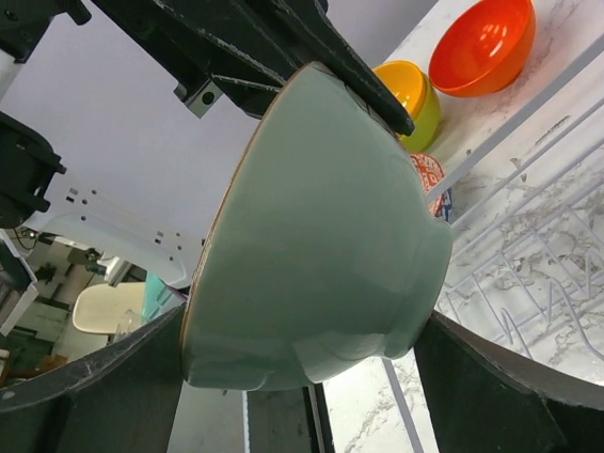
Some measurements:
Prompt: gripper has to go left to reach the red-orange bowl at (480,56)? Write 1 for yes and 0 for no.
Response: 0

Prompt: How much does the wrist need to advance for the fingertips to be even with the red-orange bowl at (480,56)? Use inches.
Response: That'd be 14.8 in.

